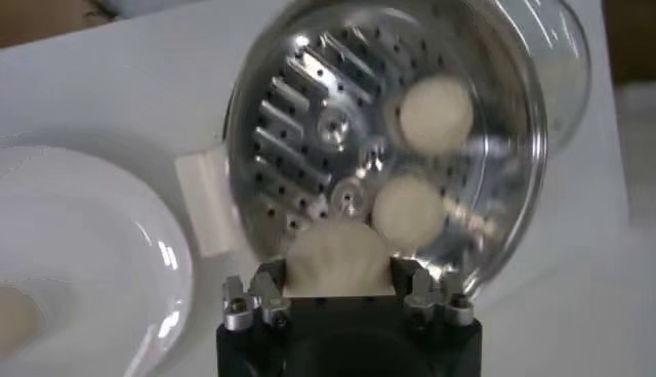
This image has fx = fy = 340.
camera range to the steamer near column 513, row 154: 35 centimetres
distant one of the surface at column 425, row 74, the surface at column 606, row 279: the surface at column 606, row 279
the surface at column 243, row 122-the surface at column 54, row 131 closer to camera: the surface at column 243, row 122
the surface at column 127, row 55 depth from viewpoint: 40 centimetres
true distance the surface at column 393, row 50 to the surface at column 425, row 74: 5 centimetres
